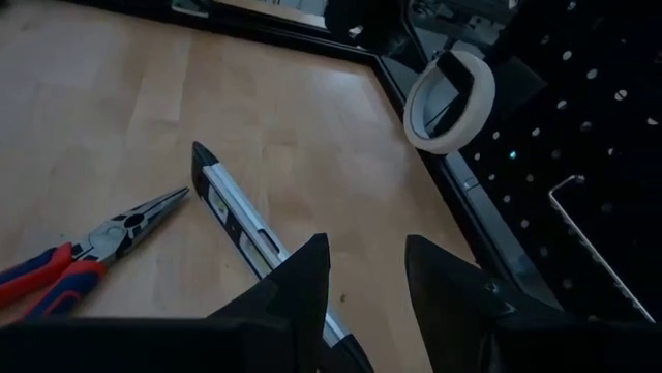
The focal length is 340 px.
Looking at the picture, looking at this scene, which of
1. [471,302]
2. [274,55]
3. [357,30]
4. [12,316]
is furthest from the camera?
[274,55]

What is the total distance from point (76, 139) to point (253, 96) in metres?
0.20

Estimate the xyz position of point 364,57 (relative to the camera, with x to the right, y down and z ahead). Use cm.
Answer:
(5.4, -23.2, 59.8)

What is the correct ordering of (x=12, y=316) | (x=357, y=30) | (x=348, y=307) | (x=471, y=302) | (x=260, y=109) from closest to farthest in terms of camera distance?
(x=471, y=302)
(x=12, y=316)
(x=348, y=307)
(x=357, y=30)
(x=260, y=109)

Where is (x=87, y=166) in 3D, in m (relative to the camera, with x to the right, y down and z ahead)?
(-0.206, -0.018, 0.278)

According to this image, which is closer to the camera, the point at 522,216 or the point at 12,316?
the point at 12,316

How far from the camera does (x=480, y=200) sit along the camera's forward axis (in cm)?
37.8

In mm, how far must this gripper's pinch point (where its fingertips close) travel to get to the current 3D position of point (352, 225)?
220

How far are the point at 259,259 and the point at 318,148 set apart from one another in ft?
0.59

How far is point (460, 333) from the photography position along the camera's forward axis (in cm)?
6.8

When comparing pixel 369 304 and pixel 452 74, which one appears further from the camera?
pixel 452 74

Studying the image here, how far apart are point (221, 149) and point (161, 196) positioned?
9.0cm

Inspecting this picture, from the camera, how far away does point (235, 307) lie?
0.06 meters

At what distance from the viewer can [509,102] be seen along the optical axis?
344mm

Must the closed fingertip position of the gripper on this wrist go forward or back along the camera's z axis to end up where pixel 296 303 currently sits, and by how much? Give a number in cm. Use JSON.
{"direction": "back", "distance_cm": 4.6}

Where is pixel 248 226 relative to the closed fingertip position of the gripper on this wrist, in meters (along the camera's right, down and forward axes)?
(-0.073, 0.010, 0.136)

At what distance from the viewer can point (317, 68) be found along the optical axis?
1.752ft

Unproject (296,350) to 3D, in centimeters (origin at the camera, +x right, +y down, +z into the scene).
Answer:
(-0.7, 3.1, 6.3)

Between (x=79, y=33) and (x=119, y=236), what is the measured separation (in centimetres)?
31.9

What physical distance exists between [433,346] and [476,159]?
342mm

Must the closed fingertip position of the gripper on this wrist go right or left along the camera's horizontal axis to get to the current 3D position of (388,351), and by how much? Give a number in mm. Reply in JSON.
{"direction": "right", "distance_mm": 30}

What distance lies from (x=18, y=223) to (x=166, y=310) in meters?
0.12

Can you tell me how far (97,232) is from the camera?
0.23 metres

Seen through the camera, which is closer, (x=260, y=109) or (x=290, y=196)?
(x=290, y=196)

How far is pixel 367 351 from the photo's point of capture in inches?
9.72

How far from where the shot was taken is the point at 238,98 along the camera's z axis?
1.350 ft

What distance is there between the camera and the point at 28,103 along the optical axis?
0.30 m
